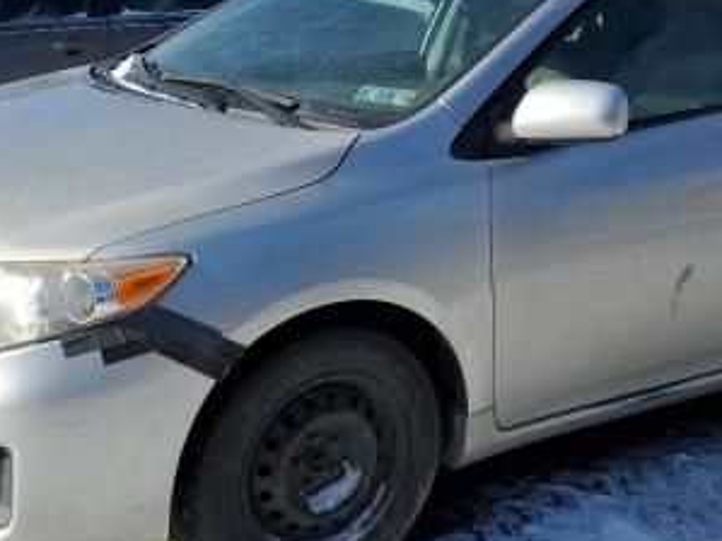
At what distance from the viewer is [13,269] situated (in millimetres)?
2754

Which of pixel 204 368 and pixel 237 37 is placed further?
pixel 237 37

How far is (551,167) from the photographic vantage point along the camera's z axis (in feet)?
11.0

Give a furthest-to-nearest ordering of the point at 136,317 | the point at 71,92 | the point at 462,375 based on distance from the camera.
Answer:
the point at 71,92, the point at 462,375, the point at 136,317

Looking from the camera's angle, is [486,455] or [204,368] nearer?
[204,368]

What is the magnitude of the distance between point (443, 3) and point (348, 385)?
1.27m

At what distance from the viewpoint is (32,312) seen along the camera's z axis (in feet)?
8.92

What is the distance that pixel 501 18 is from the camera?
11.7ft

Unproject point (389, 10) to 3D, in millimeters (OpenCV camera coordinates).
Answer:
(87, -773, 3835)

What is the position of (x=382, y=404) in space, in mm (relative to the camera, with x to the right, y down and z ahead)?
(54, 329, 3158)

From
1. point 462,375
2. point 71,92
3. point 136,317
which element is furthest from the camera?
point 71,92

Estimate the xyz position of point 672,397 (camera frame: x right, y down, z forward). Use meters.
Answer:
(0.94, 0.38, 3.84)

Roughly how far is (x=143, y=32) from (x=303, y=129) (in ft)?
13.1

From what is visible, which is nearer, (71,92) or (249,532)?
(249,532)

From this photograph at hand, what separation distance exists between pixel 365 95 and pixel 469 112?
0.31 meters

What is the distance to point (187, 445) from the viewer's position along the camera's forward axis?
9.48 ft

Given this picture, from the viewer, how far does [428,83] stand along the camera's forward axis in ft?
11.2

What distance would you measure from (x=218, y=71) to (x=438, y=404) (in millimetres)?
1248

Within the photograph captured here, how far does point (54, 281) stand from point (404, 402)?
3.04 feet

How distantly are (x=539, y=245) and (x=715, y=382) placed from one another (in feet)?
3.20

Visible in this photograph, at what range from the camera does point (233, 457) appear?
2.92 metres

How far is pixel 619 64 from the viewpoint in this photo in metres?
3.66

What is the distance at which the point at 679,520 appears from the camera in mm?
3642
